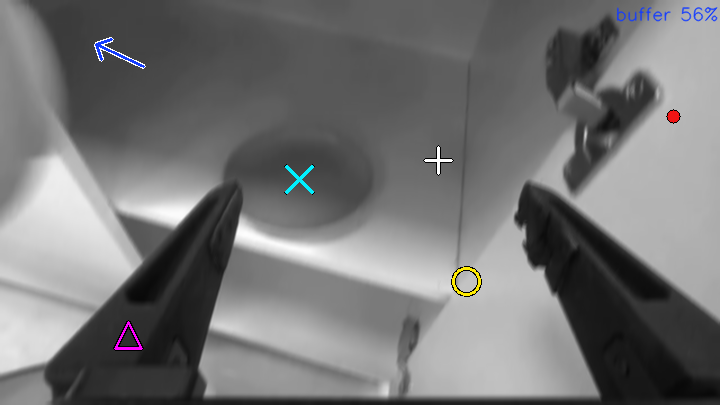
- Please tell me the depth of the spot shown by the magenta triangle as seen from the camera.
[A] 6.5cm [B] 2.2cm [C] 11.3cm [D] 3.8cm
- A
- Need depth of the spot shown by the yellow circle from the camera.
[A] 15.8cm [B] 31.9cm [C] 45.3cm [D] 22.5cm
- B
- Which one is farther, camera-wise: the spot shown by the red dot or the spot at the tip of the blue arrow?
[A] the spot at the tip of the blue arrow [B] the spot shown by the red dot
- A
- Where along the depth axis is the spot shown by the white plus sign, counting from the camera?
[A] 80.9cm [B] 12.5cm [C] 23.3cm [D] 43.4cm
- D
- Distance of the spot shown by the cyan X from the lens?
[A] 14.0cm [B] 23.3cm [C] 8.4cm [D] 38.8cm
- D
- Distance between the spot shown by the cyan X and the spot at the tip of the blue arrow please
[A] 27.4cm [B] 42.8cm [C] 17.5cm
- B
